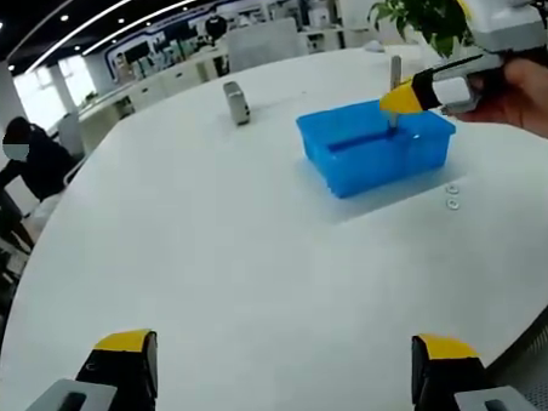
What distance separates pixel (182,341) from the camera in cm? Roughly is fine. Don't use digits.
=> nineteen centimetres
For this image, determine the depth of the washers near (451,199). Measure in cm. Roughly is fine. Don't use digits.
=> twenty-three centimetres
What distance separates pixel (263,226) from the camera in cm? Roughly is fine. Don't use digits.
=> twenty-six centimetres
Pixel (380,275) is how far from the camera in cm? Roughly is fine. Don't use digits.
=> nineteen centimetres
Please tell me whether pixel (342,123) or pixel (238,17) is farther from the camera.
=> pixel (238,17)
